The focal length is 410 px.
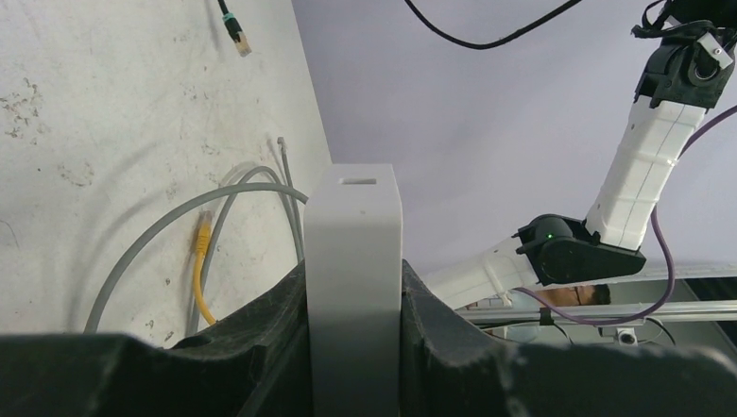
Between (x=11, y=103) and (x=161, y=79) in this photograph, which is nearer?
(x=11, y=103)

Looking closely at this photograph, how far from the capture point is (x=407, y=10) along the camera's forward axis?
69.5 cm

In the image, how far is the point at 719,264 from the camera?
87.4 centimetres

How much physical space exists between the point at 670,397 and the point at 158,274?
36.2cm

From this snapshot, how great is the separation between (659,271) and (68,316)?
1.09 meters

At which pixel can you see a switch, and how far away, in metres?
(354, 260), 0.093 metres

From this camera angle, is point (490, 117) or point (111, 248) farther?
point (490, 117)

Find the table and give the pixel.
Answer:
(87,110)

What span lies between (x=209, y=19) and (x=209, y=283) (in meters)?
0.28

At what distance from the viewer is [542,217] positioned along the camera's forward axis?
1.797ft

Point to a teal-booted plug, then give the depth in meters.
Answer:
[238,39], 0.461 meters

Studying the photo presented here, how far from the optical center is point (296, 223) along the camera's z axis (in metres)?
0.60

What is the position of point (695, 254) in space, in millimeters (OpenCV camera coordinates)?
(713, 100, 871)

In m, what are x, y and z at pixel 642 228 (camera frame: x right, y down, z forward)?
(0.329, 0.024, 0.483)

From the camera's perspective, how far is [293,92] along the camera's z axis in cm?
64.1

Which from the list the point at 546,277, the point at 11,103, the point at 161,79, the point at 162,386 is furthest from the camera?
the point at 546,277

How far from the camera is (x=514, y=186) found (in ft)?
2.69

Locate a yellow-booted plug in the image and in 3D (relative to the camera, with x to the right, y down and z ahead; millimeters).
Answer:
(200, 240), at (-156, 30, 381)

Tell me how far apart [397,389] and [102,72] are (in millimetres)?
317

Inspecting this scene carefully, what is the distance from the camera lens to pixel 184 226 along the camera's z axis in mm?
369

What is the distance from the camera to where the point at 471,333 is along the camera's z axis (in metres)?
0.08
